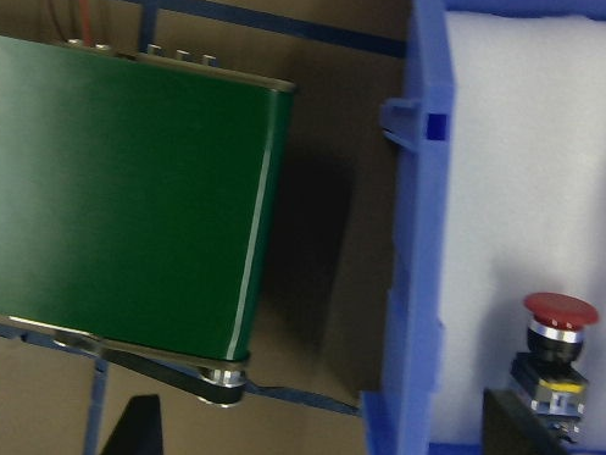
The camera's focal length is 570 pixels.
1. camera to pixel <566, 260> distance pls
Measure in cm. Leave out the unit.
34.2
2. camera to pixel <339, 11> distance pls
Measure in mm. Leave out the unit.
339
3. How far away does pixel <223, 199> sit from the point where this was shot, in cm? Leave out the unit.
29.4
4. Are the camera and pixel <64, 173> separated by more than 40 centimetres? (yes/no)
no
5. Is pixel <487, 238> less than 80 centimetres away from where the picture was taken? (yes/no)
yes
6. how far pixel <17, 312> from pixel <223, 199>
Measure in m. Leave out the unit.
0.132
